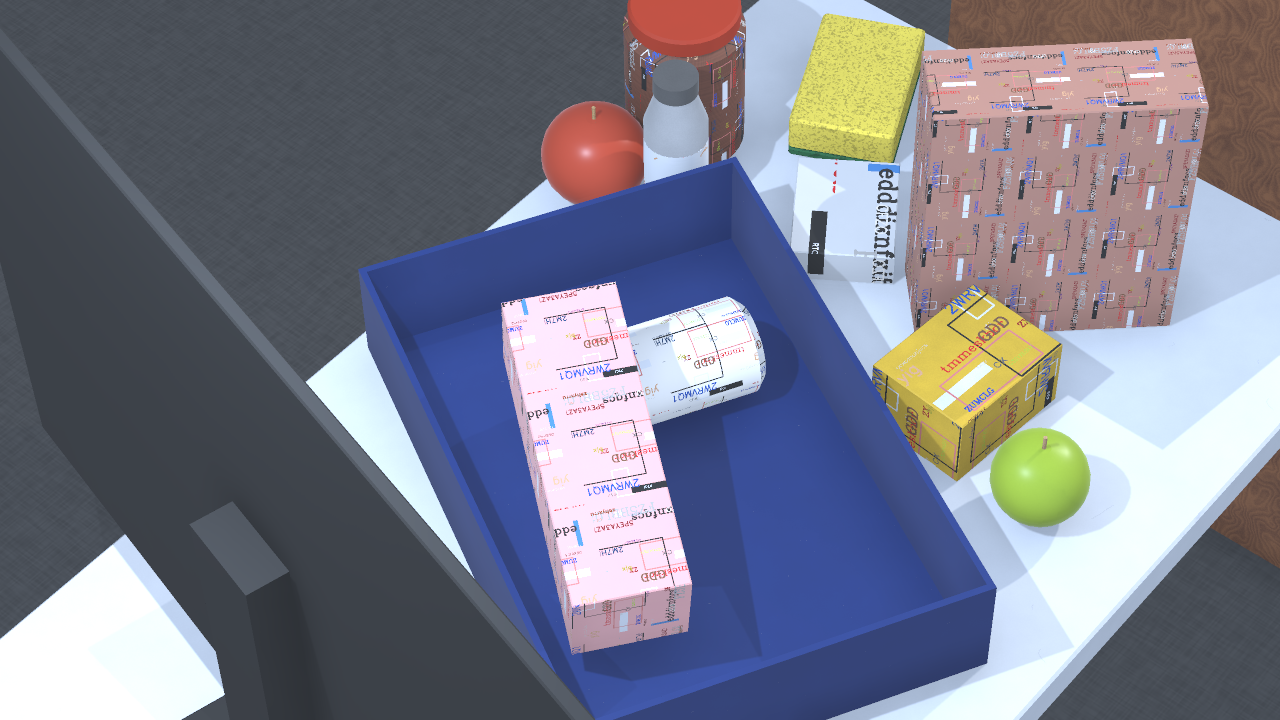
(1) Say the depth of the point at <209, 355>.
Solution: 1.41 m
(2) Can you tell me which is farther away, the box near <968, 380> or the point at <275, 20>?
Solution: the point at <275, 20>
(3) i need the depth for the sponge near <856, 90>
Solution: 2.04 m
(4) Under 2.2 m from the camera, the point at <152, 338>? Yes or no?
Solution: yes
(5) Is the point at <655, 1> at a shallower depth than the point at <537, 14>? Yes or no?
Solution: yes
(6) How far is the point at <946, 436> from me, looking through this camera?
Solution: 1.84 m
(7) Depth reading at the point at <732, 446>?
Solution: 1.87 m
(8) Distance from the box near <968, 380> to the point at <152, 338>?
Solution: 0.57 m
